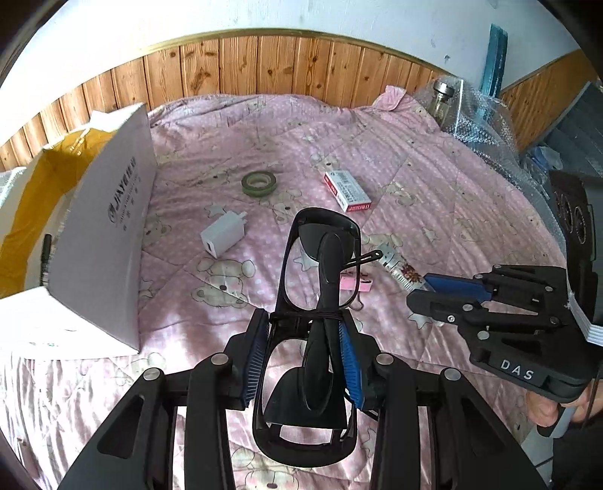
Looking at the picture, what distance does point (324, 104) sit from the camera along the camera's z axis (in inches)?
20.37

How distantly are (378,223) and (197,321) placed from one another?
0.778 ft

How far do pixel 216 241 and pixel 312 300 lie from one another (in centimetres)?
10.9

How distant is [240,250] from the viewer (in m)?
0.238

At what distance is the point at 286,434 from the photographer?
13.6 cm

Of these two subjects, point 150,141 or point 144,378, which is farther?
point 150,141

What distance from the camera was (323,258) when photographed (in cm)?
12.6

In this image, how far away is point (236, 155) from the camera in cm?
35.6

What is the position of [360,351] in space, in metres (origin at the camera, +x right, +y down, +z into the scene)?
(0.023, 0.038, 0.083)

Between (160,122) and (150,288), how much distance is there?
0.457m

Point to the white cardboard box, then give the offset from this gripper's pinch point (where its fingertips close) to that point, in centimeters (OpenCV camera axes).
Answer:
(109, 241), offset (-16.4, -4.7, 1.8)

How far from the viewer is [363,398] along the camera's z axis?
0.216ft

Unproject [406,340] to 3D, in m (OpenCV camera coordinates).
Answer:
(0.099, 0.080, 0.193)

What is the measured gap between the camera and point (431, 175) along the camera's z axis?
0.386 meters

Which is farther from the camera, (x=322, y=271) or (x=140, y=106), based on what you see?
(x=140, y=106)

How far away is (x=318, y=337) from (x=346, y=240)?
0.212ft

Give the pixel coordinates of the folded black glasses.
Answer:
[320,287]

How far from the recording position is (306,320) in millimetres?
111

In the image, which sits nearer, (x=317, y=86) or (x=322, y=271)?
(x=322, y=271)
